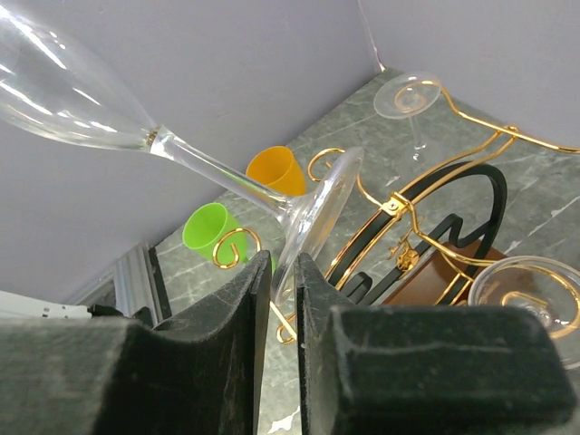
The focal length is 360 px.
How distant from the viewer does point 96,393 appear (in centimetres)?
3.0

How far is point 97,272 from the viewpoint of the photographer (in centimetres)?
87.1

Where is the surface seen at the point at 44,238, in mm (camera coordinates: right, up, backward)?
(-545, -52, -762)

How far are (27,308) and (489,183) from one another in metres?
0.719

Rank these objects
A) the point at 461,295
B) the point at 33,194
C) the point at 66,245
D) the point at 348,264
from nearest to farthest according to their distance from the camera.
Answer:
1. the point at 348,264
2. the point at 461,295
3. the point at 33,194
4. the point at 66,245

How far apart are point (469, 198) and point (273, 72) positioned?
47.5 centimetres

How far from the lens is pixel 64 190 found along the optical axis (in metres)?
0.722

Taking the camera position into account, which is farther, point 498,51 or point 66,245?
point 66,245

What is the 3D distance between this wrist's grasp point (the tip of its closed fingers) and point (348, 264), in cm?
13.0

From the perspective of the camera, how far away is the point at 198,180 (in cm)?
84.5

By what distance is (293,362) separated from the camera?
54.4cm

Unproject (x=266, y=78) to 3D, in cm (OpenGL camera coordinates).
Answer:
(-6.5, 29.5, -76.7)

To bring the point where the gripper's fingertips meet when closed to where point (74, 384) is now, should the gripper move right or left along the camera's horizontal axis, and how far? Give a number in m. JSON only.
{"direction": "left", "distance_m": 0.016}

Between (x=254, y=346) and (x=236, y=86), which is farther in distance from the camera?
(x=236, y=86)

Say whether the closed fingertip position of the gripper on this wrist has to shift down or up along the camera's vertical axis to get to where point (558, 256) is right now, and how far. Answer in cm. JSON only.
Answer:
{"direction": "down", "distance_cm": 3.7}

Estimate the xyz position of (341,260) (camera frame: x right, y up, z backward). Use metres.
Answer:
(0.034, -0.035, -0.276)

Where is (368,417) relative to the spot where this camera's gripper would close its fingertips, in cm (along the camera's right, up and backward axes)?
(1.0, -0.2, 11.6)

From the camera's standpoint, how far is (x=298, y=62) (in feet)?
2.547

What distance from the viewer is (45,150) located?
0.662 meters

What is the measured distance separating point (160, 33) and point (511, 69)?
583mm

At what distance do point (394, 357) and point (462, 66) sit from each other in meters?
0.701

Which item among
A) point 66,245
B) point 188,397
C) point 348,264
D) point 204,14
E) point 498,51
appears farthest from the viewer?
point 66,245

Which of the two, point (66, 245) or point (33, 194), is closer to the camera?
point (33, 194)

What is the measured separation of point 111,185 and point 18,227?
0.659 ft

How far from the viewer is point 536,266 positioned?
0.730ft

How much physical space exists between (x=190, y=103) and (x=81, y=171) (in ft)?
0.853

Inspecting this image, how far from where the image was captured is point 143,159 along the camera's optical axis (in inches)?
29.75
